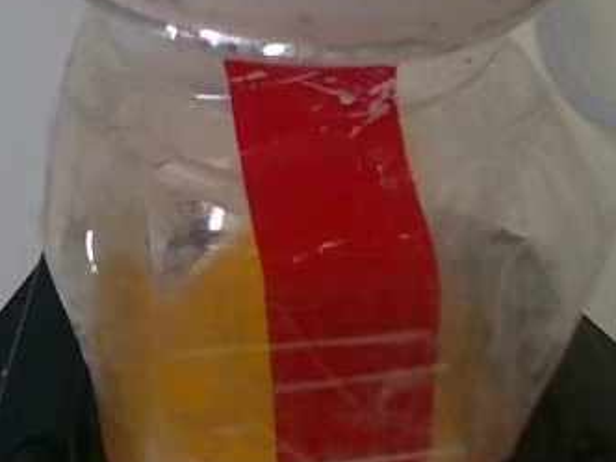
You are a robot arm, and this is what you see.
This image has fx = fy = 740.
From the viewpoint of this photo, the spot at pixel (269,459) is 6 centimetres away.
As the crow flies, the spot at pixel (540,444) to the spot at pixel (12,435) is 5 centimetres.
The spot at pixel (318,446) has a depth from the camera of 6 centimetres.
